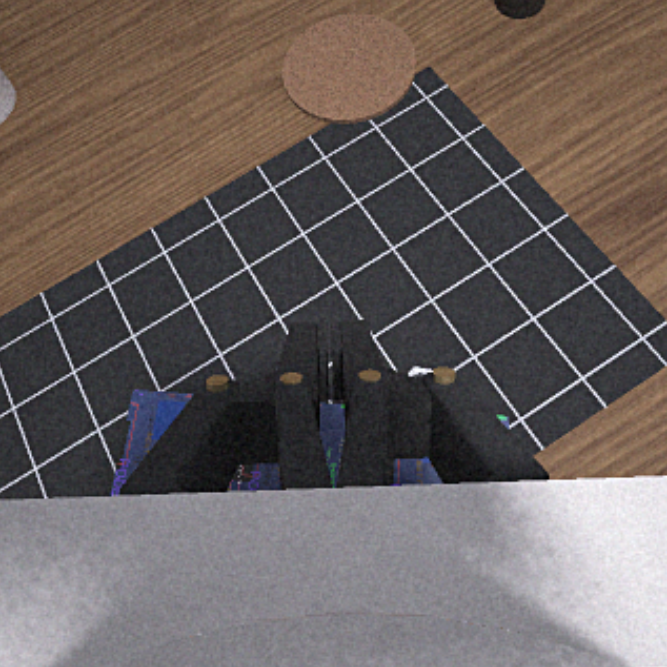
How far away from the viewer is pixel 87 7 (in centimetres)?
42.9

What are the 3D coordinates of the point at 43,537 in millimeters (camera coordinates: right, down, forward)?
(-30, 21, 64)

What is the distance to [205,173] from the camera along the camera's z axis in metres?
0.371

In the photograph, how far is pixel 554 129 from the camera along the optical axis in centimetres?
35.0

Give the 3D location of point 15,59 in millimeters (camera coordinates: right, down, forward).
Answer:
(-238, -206, 421)

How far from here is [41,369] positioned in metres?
0.343

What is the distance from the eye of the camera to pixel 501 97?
0.361 meters

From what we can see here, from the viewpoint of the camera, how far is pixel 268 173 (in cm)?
36.4

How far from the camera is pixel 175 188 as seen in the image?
370mm

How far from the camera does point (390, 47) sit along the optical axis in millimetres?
377
